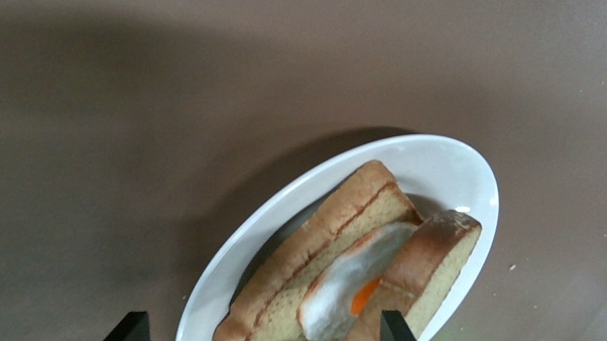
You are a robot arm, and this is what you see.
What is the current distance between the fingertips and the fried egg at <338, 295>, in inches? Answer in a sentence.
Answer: From the fingertips, the distance to the fried egg at <338, 295> comes to 2.2 inches.
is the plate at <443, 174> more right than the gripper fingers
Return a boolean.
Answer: true
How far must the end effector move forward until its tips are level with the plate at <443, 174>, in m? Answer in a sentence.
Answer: Along the gripper's pointing direction, the plate at <443, 174> lies ahead of the fingertips by 0.063 metres.
